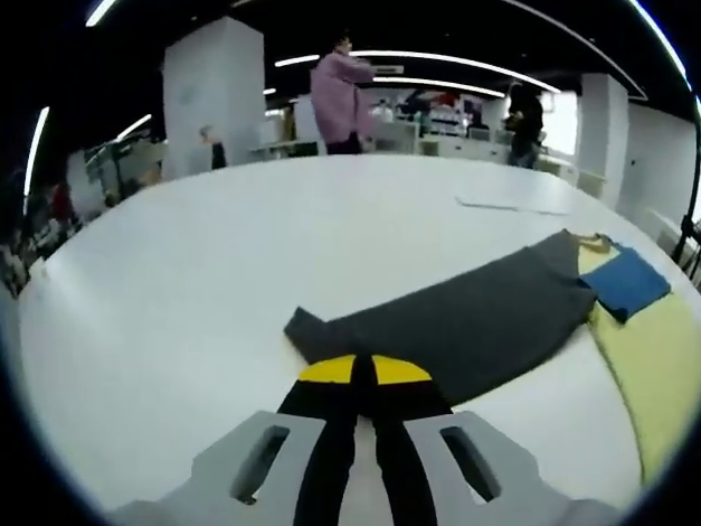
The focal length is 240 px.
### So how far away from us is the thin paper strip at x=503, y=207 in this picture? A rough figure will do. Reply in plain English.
0.4 m.

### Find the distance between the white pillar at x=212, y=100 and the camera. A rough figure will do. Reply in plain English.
Roughly 1.8 m from the viewpoint.

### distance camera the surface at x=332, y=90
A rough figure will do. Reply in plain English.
Depth: 1.2 m.

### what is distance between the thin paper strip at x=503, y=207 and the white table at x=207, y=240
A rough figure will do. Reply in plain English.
I'd say 0.5 m.

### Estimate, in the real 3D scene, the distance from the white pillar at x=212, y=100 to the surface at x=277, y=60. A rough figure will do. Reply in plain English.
About 3.0 m, straight-line.

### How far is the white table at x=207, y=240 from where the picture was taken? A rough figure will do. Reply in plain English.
About 0.3 m.

